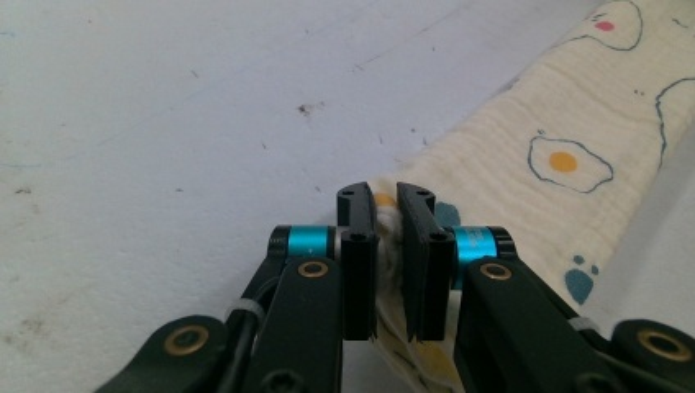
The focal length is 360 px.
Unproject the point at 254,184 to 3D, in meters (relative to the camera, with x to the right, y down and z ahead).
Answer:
(-0.038, -0.005, 0.145)

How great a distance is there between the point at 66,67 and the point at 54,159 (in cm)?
5.5

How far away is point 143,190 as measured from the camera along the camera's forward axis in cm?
13.9

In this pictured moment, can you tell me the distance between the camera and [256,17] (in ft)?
0.653

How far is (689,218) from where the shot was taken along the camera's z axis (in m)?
0.156

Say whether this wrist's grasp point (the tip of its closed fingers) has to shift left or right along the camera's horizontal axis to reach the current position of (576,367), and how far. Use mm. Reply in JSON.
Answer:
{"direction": "right", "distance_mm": 22}

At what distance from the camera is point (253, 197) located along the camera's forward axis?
0.142 meters

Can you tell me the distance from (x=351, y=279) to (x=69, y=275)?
0.344ft

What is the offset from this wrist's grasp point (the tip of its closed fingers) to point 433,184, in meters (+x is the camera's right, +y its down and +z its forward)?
(0.020, -0.012, 0.007)

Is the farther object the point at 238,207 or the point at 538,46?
the point at 538,46

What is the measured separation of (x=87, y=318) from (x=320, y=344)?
0.339 feet

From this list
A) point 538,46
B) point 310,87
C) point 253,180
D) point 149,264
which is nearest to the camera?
point 149,264

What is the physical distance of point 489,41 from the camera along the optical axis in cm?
20.7

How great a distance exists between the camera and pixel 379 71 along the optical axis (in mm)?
185

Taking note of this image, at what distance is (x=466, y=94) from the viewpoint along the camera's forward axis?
183mm

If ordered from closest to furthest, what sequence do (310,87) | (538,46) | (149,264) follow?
(149,264)
(310,87)
(538,46)

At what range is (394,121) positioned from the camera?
0.553 ft

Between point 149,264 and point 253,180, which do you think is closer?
point 149,264

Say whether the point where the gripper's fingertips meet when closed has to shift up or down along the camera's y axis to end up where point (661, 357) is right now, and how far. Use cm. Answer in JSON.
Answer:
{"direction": "down", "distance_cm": 1.6}

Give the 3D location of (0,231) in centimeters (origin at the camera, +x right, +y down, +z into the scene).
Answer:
(-12.4, 1.3, 12.6)

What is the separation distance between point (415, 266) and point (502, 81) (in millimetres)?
149

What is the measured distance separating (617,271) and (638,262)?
0.038 ft

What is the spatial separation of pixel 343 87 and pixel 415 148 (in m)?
0.049

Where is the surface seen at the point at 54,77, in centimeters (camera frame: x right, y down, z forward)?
(-13.7, -5.5, 16.5)

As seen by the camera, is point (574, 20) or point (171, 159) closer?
point (171, 159)

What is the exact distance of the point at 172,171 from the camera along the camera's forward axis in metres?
0.145

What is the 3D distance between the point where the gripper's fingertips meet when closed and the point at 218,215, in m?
0.064
